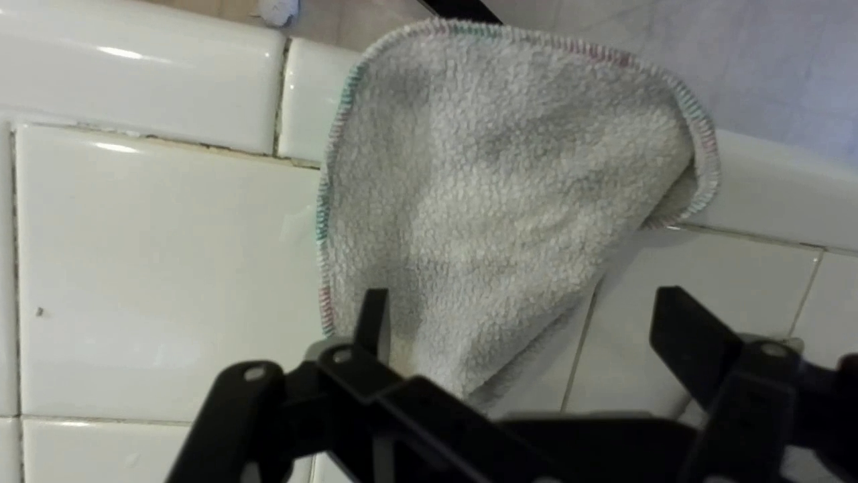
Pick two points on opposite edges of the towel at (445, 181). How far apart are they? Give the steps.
Physical size ~ 11.2 cm
Opposite edges: (331, 129), (610, 257)
Apparent size = sqrt((610 - 331)**2 + (257 - 129)**2) = 307 px
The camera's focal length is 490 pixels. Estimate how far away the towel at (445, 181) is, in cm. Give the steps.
Distance = focal length * physical size / apparent size = 490 * 11.2 / 307 = 17.9 cm
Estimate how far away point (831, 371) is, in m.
0.115
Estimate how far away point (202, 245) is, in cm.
18.1
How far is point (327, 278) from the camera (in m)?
0.185
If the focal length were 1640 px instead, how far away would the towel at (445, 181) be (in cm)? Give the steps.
Distance = focal length * physical size / apparent size = 1640 * 11.2 / 307 = 59.8 cm
